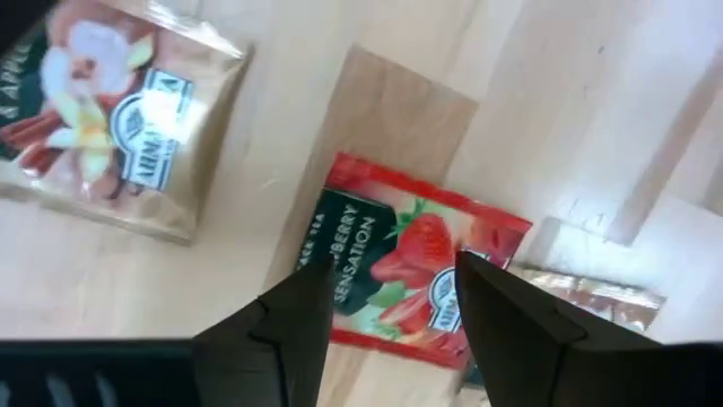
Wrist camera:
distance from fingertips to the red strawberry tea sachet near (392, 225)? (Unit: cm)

Around 1.8 cm.

